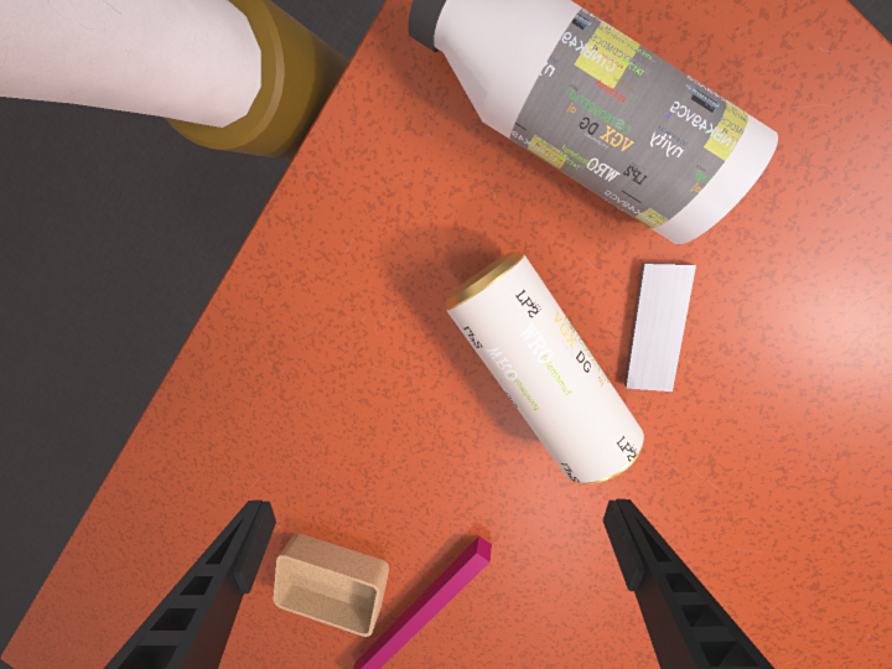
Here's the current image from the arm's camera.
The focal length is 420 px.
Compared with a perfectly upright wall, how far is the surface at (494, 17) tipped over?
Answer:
Around 61°.
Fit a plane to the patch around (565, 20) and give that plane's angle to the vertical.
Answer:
Around 56°.
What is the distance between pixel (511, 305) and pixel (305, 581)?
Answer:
Around 32.3 centimeters.
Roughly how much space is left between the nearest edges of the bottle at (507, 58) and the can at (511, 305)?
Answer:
Around 4.4 centimeters.
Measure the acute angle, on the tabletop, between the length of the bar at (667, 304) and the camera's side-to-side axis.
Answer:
Around 90°.
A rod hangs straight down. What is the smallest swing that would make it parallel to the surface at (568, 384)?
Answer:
Around 68°.
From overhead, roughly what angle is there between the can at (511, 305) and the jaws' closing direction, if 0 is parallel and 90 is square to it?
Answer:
Around 53°.
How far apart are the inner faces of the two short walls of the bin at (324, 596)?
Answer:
Around 8.2 centimeters.
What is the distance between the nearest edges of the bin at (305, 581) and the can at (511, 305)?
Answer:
Around 18.2 centimeters.
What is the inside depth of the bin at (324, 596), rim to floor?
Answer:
Around 2.1 centimeters.
